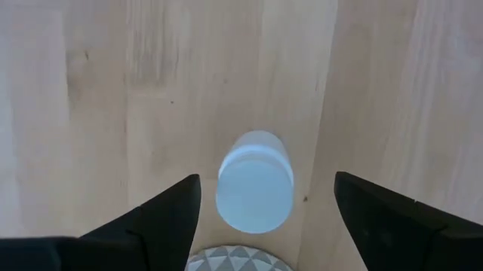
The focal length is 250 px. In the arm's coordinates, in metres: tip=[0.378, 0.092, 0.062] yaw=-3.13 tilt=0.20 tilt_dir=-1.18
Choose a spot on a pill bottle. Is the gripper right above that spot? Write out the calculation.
Pill bottle: pixel (255, 181)
Spot straight below the gripper: (266, 179)
Gap right in the picture: about -0.005 m
Gap up in the picture: about -0.001 m
Picture right, in the arm's axes = (cos(yaw), sin(yaw)) = (cos(-3.13), sin(-3.13)) = (-1.000, -0.012)
Picture up, in the arm's axes = (-sin(yaw), cos(yaw)) = (0.012, -1.000)
Move = gap right * picture right + gap up * picture up = -0.005 * (-1.000, -0.012) + (-0.001) * (0.012, -1.000) = (0.005, 0.001) m
Goal = tip + move = (0.378, 0.092) + (0.005, 0.001) = (0.383, 0.093) m
Distance to move = sqrt(0.005^2 + 0.001^2) = 0.005 m
Lined up (within 0.02 m)? 0.005 < 0.02, so yes
